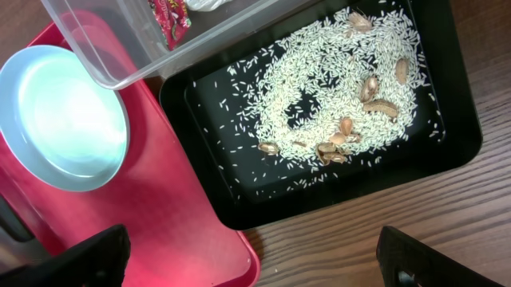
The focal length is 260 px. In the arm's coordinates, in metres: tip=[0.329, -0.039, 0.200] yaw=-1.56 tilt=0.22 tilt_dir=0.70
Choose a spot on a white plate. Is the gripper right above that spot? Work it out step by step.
White plate: at (65, 126)
Going straight down, the gripper lands at: (280, 127)
Error right in the image ≈ -0.282 m
Error up in the image ≈ -0.009 m
Image right, in the arm's axes = (cos(yaw), sin(yaw)) = (cos(-1.56), sin(-1.56)) = (0.011, -1.000)
Image up, in the arm's axes = (-sin(yaw), cos(yaw)) = (1.000, 0.011)
Move = error right × image right + error up × image up = -0.282 × (0.011, -1.000) + (-0.009) × (1.000, 0.011) = (-0.012, 0.282) m
Goal = tip + move = (0.329, -0.039) + (-0.012, 0.282) = (0.317, 0.243) m
Distance to move = √((-0.012)² + 0.282²) = 0.282 m
Lined up (within 0.02 m)? 0.282 ≥ 0.02, so no
